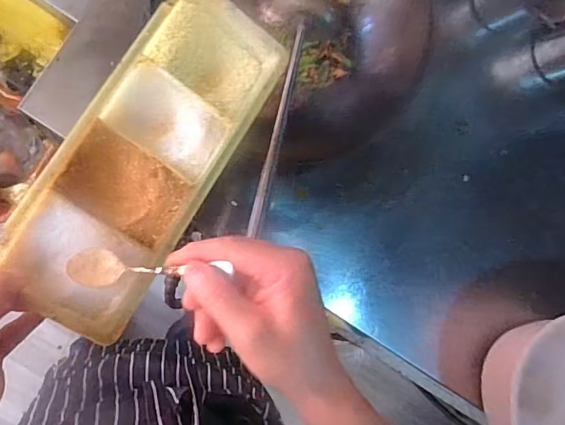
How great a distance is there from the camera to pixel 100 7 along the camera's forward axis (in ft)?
1.95

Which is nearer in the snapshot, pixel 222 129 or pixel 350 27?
pixel 222 129

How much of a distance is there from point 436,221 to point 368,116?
19.5cm

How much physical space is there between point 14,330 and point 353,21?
0.58m

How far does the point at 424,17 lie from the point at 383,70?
7.8 cm

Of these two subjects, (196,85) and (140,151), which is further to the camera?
(196,85)

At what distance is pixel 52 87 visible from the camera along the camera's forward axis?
567mm

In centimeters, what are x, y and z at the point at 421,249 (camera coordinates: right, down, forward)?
(19.7, 5.5, 74.7)

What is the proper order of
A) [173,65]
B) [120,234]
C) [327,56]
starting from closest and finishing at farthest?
[120,234], [173,65], [327,56]

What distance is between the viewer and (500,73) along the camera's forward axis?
2.770ft

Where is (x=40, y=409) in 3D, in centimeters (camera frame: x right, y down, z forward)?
(-32.8, 26.6, 58.1)

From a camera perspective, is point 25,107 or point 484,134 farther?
point 484,134

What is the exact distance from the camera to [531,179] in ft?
2.63

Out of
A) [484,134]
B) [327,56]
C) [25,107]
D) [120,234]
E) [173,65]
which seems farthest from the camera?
[484,134]

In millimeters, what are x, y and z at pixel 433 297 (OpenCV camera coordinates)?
(218, 128, 759)

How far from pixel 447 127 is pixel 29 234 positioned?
24.26 inches

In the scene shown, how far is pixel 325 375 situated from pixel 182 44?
312 millimetres

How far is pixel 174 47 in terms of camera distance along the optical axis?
427 mm

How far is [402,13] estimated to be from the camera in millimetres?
657

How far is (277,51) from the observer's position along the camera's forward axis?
44.4 centimetres

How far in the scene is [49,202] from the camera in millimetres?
348

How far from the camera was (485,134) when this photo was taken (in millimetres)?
785

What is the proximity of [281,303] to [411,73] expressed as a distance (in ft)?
1.53
